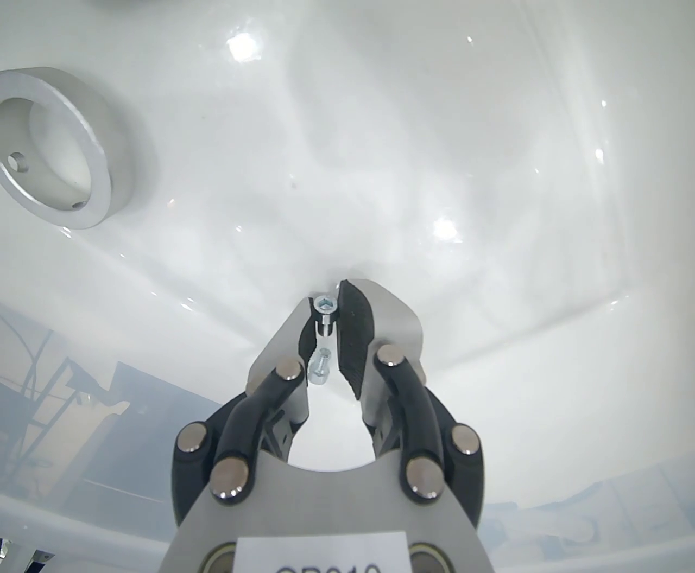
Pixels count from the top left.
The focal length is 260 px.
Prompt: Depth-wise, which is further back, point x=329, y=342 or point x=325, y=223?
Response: point x=329, y=342

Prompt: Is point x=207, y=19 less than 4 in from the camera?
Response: yes

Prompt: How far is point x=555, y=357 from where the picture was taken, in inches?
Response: 5.6 in

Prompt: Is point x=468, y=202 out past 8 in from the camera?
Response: no

